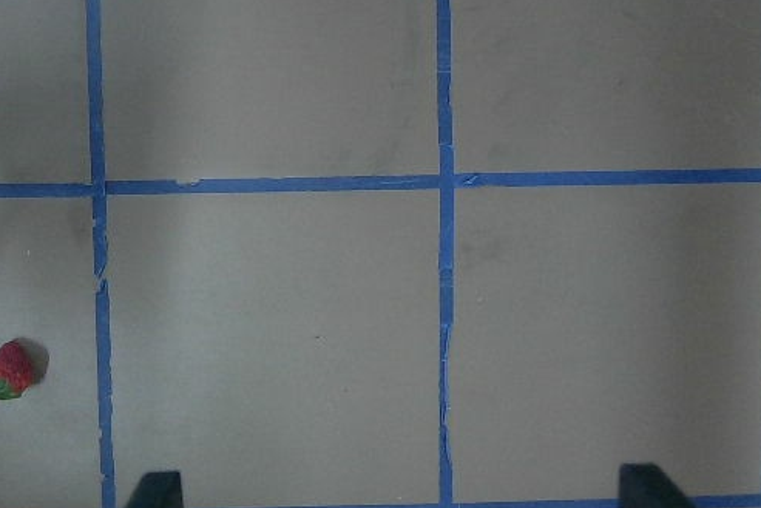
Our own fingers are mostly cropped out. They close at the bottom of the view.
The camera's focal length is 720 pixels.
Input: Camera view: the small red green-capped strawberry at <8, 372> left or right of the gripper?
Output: left
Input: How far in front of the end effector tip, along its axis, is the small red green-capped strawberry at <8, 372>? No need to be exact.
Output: about 31 cm
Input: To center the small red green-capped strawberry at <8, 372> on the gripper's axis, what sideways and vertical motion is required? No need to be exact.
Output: left by 24 cm, down by 7 cm
